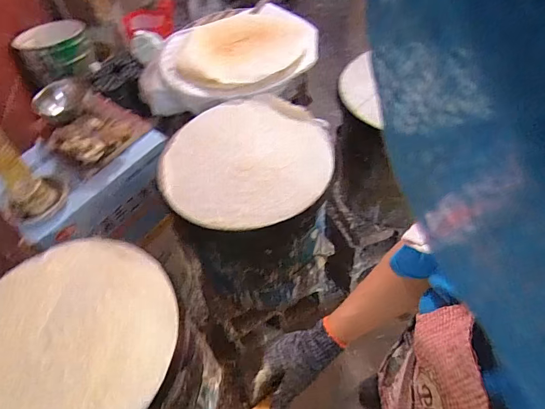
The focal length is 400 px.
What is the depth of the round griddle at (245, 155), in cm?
87.8
